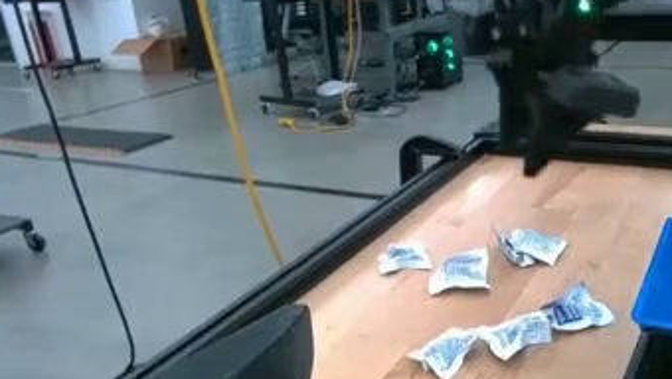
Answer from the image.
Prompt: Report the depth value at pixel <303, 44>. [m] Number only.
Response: 4.38

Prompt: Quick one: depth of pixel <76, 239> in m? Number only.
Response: 2.62

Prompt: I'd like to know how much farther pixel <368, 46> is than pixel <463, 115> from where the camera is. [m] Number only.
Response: 0.55

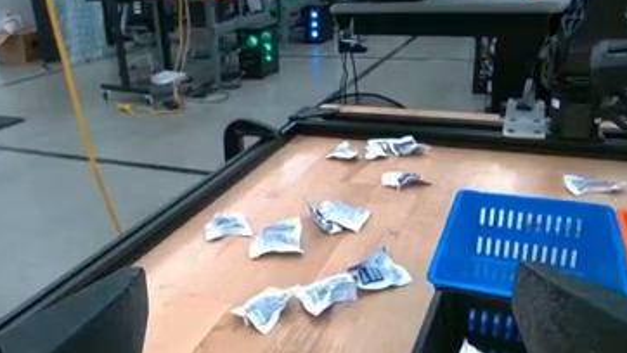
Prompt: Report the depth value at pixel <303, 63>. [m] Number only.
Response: 4.96

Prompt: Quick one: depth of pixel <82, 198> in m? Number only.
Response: 2.45

